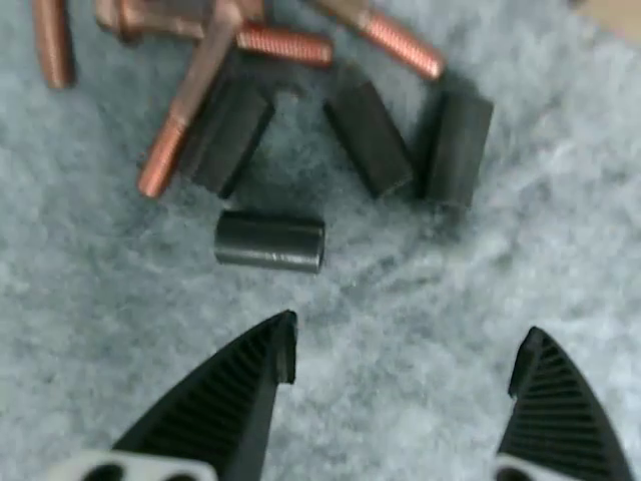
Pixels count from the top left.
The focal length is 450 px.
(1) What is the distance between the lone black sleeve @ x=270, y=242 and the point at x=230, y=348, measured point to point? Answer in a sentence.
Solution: Measured point to point, the lone black sleeve @ x=270, y=242 and the point at x=230, y=348 are 4.3 cm apart.
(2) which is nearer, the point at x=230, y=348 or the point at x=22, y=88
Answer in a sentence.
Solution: Out of the point at x=230, y=348 and the point at x=22, y=88, closest to the camera is the point at x=230, y=348.
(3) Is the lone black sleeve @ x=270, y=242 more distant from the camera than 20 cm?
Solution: no
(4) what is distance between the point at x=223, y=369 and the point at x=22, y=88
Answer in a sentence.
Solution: From the point at x=223, y=369 to the point at x=22, y=88 it is 12.5 cm.
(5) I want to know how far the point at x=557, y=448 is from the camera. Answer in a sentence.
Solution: In camera coordinates, the point at x=557, y=448 has a depth of 8.0 cm.
